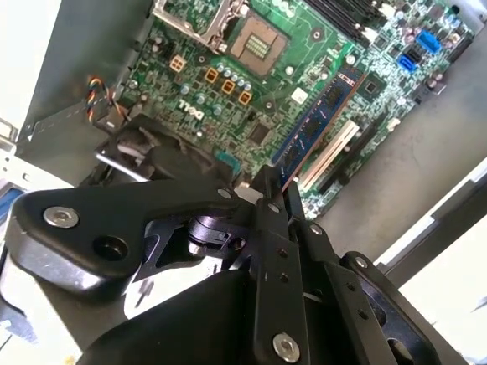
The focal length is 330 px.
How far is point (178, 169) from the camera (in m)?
0.25
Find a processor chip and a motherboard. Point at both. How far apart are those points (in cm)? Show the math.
Processor chip: pixel (258, 45), depth ≈ 29.8 cm
Motherboard: pixel (293, 85), depth ≈ 31.6 cm
Difference across the image ≈ 4.5 cm
Depth difference = 31.6 − 29.8 = 1.8 cm
Straight-line distance = √(difference across the image² + depth difference²) = √(4.5² + 1.8²) = 4.8 cm
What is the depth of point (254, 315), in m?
0.07
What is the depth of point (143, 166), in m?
0.22
